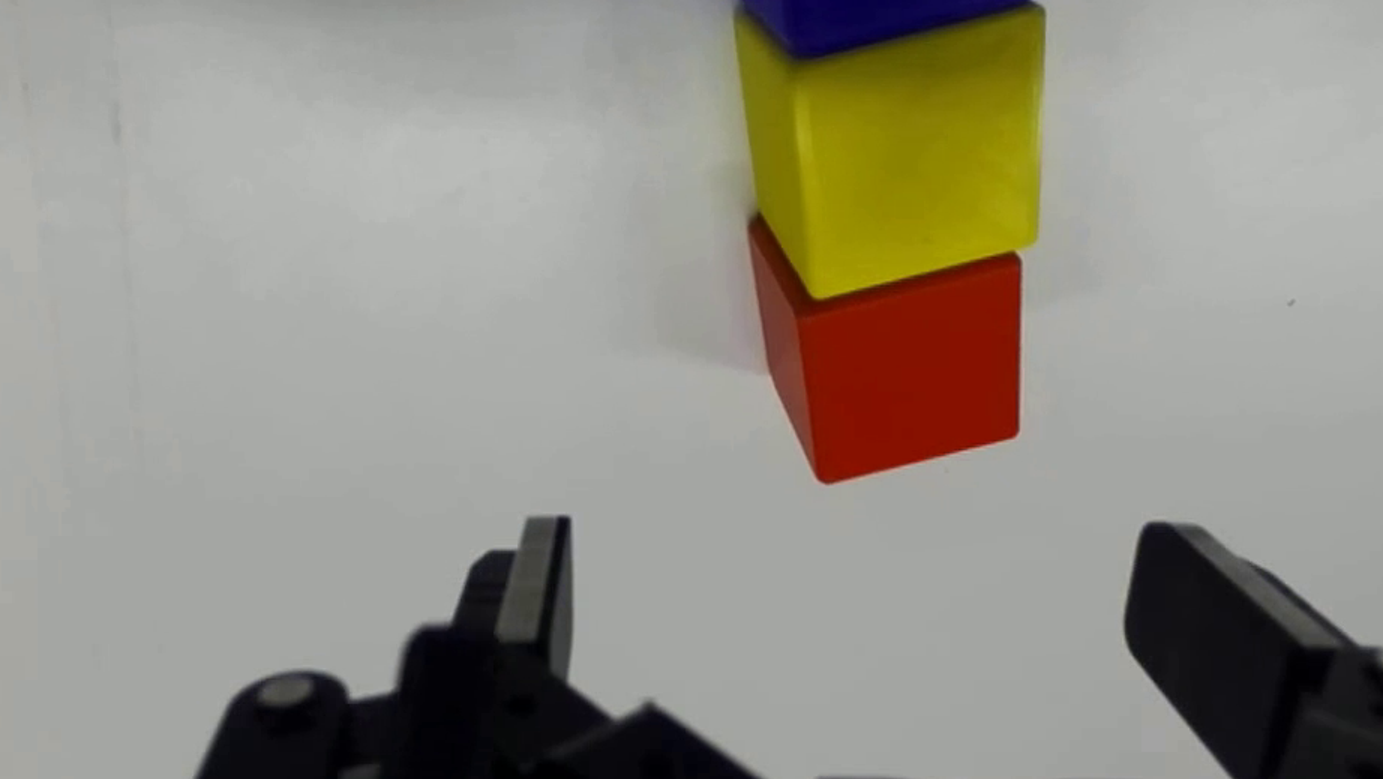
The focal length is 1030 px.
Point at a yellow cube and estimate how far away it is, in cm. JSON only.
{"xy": [897, 122], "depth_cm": 19.7}
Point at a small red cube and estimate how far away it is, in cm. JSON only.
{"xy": [897, 354], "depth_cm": 22.8}
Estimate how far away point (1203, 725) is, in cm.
14.1
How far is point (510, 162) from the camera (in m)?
0.242
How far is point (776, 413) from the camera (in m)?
0.293
